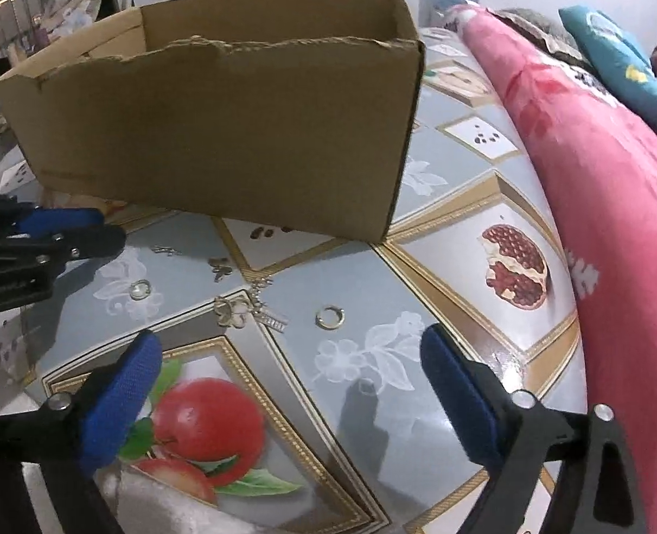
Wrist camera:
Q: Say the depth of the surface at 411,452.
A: 12.5 cm
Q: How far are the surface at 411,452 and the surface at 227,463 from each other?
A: 7.7 cm
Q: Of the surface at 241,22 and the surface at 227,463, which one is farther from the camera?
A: the surface at 241,22
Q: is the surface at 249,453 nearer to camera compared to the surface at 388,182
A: yes
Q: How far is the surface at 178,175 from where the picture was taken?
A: 17.3 cm
